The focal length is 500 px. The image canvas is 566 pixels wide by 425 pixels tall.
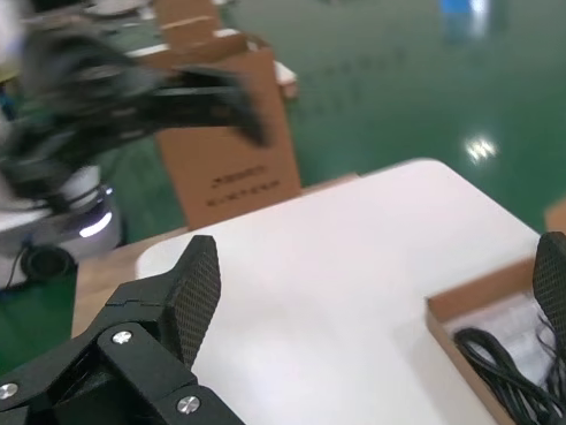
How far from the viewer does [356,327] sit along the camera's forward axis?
2.138 ft

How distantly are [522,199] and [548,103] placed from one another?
972 mm

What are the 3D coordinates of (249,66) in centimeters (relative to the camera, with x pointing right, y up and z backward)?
(-10.1, 46.0, -161.7)

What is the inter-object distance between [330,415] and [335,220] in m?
0.376

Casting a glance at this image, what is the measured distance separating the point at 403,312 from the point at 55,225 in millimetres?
2169

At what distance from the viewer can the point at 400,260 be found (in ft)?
2.390

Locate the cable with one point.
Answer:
(510,371)

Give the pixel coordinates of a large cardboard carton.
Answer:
(228,136)

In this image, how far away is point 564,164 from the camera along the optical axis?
7.348 feet

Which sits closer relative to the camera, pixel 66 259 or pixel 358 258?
pixel 358 258

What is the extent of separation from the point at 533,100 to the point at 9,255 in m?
2.864

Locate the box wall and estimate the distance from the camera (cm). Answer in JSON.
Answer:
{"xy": [442, 336], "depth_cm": 56.3}

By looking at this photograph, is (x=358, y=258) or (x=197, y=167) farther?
(x=197, y=167)

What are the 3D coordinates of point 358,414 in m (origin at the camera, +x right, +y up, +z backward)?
(0.084, -0.224, -0.548)

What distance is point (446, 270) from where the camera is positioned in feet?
2.240

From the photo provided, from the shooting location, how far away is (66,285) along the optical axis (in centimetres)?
238.7

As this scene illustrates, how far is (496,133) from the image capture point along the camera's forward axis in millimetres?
2620

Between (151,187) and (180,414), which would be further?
(151,187)

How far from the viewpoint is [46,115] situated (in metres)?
0.334

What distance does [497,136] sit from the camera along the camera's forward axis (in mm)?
2590
